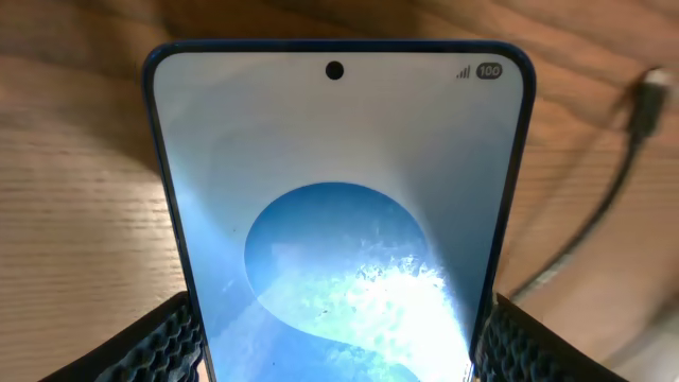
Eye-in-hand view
The gap from the gripper tips to the phone @ (x=340, y=202) is around 1.5 inches.
